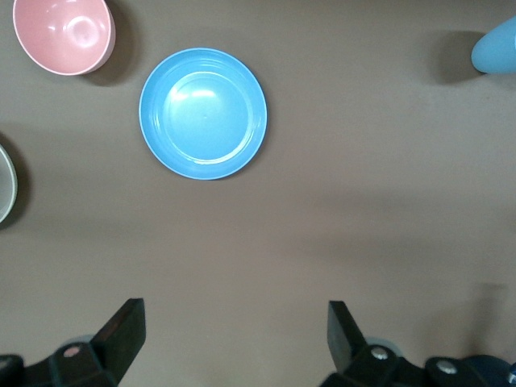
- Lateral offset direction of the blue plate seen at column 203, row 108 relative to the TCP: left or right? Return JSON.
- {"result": "left"}
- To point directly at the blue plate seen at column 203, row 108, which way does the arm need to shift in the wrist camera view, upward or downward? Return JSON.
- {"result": "up"}
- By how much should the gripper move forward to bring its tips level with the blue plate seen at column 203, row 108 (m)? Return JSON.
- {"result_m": 0.352}
